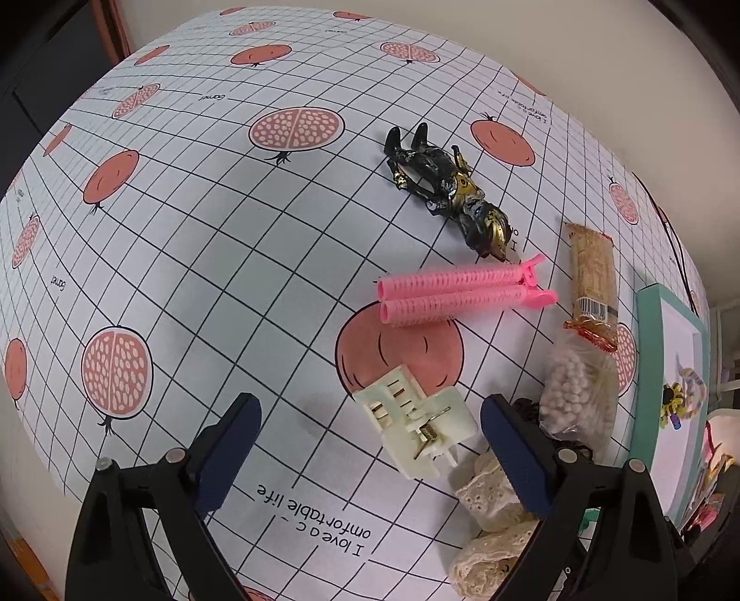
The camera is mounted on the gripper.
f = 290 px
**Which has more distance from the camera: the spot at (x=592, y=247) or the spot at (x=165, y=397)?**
the spot at (x=592, y=247)

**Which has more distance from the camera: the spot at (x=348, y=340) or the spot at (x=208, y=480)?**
the spot at (x=348, y=340)

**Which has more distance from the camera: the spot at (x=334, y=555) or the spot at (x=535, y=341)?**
the spot at (x=535, y=341)

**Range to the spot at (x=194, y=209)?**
15.0 centimeters

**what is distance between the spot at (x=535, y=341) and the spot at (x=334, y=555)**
17.7 centimeters

